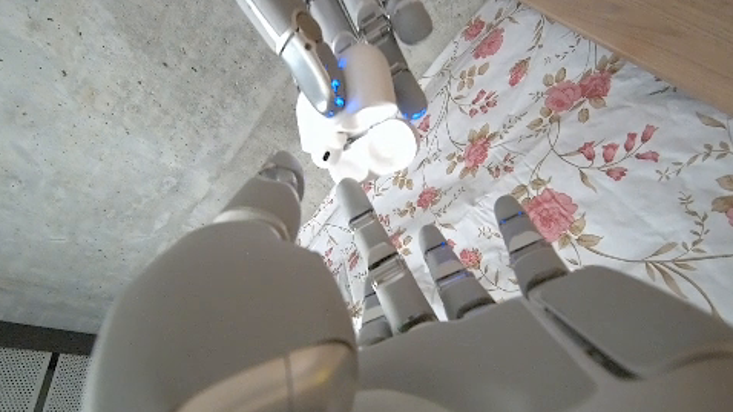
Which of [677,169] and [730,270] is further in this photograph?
[677,169]

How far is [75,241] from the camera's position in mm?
965

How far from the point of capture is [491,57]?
699mm

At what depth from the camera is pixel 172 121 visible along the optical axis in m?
0.860

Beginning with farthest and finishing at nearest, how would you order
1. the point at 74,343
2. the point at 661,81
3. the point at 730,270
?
the point at 74,343 > the point at 661,81 > the point at 730,270

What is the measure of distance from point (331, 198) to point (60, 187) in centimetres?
66.5

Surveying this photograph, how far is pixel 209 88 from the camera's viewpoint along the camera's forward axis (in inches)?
33.11

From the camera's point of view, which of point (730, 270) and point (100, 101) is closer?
point (730, 270)

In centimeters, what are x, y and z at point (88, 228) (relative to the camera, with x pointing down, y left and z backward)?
(6.2, 76.1, -95.5)

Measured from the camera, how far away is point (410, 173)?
765 mm

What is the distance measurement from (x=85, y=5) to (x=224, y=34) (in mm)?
241

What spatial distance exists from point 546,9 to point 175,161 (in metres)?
0.886

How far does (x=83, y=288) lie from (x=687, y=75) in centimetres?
145.9

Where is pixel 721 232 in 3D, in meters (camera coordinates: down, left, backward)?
(0.027, -0.381, -0.354)

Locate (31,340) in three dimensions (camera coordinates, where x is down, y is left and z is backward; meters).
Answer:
(0.389, 1.039, -1.060)

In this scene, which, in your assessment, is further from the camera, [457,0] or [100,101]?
[457,0]

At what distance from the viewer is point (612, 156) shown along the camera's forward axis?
46.5 cm

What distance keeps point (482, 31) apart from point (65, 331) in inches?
58.85

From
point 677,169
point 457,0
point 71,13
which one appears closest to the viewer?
point 677,169

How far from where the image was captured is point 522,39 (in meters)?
0.659

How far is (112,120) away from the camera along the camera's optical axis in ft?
2.689

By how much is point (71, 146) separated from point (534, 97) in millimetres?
1002

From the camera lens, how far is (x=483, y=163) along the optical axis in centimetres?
62.8
